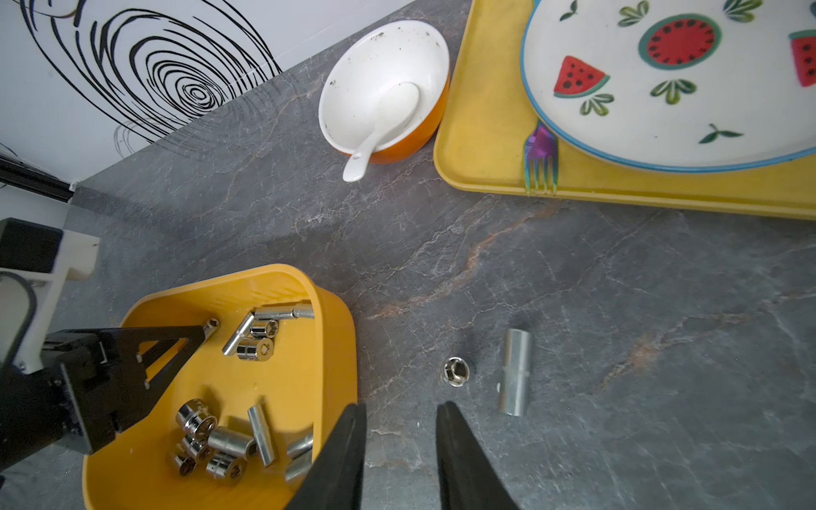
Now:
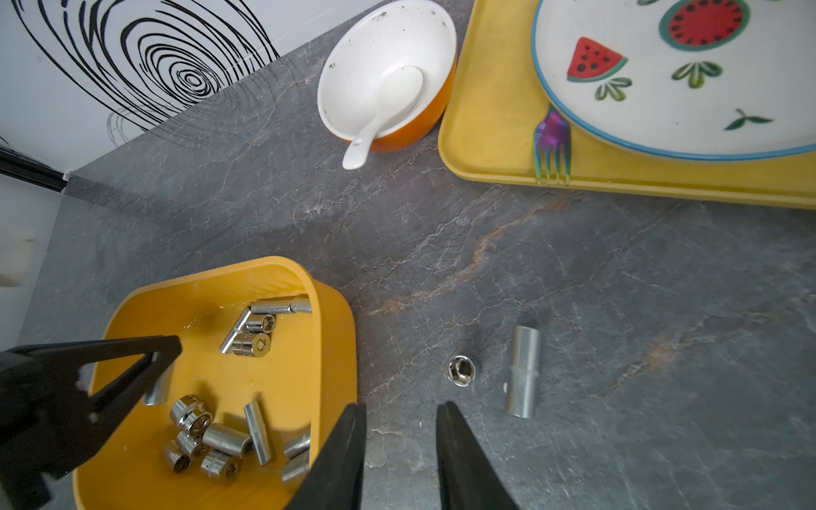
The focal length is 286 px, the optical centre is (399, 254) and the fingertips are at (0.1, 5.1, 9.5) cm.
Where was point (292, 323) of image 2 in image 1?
[295, 328]
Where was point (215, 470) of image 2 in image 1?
[220, 472]
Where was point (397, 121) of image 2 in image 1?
[394, 135]
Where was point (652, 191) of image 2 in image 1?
[634, 200]
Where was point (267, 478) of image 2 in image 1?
[270, 479]
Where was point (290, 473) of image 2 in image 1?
[293, 472]
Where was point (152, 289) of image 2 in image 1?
[158, 296]
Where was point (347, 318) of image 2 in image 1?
[347, 323]
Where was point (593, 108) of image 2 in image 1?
[578, 122]
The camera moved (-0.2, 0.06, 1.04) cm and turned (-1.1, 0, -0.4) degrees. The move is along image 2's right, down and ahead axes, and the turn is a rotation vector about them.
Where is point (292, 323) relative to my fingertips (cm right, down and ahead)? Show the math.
Match in image 1: (295, 328)
Lens distortion: small
With the camera's turn undone = (295, 328) rotated by (1.1, 0, 0.4) degrees = (295, 321)
Disparity in x = 295 - 292 = 3 px, too small to triangulate
Depth: about 25.6 cm
Right of the camera: about -9.5 cm
Down from the camera: about 5.8 cm
From the fingertips = (right, down, depth) - fingertips = (-9.5, 5.8, 25.6) - (0.1, 5.1, 9.5) = (-9.6, 0.7, 16.1) cm
Would closing now pinch that exact spot? no
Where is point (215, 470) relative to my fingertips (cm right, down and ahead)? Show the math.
Match in image 1: (220, 472)
Lens distortion: small
With the camera's turn undone = (220, 472) rotated by (1.1, 0, 0.4) degrees = (221, 462)
Disparity in y = 462 - 470 = -8 px, too small to triangulate
Depth: about 22.7 cm
Right of the camera: about -14.7 cm
Down from the camera: about 16.1 cm
From the fingertips = (right, down, depth) - fingertips = (-14.7, 16.1, 22.7) - (0.1, 5.1, 9.5) = (-14.8, 11.0, 13.2) cm
Would closing now pinch that exact spot? no
